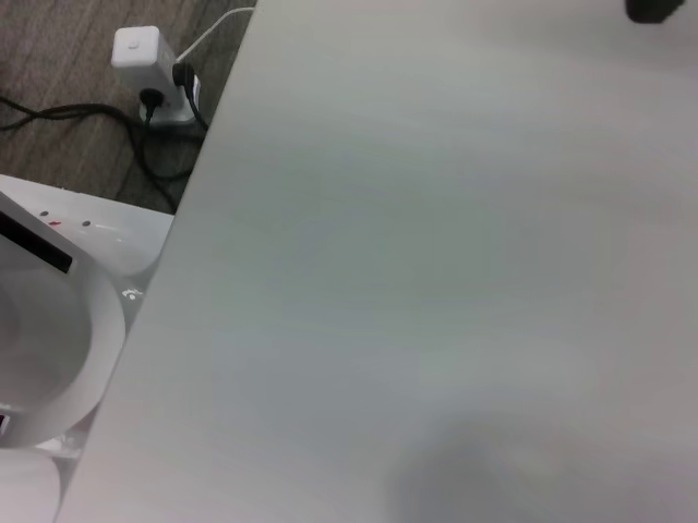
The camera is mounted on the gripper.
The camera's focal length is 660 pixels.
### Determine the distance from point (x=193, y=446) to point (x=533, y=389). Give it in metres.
0.11

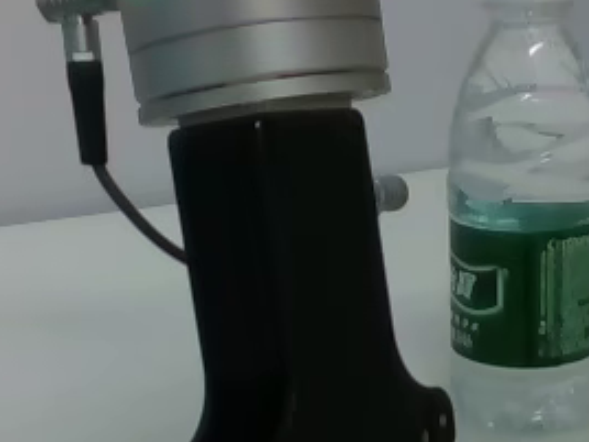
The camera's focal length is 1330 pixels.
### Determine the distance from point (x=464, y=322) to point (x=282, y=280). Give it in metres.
0.24

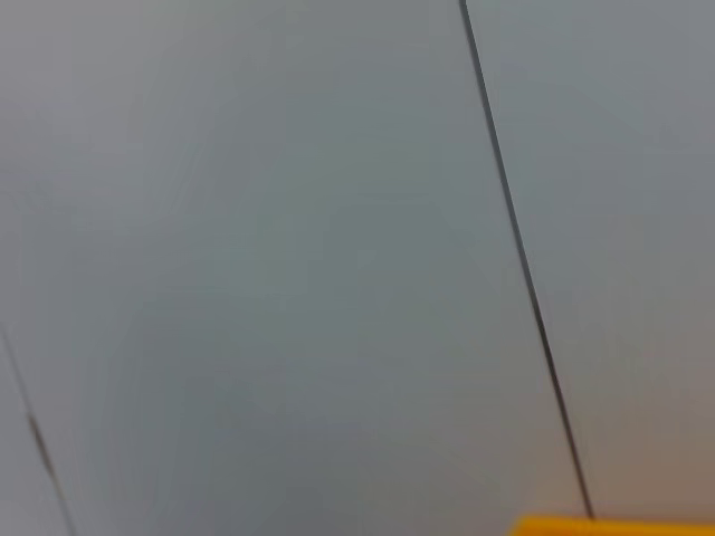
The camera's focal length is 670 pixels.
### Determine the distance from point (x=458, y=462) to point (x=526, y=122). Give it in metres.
0.18

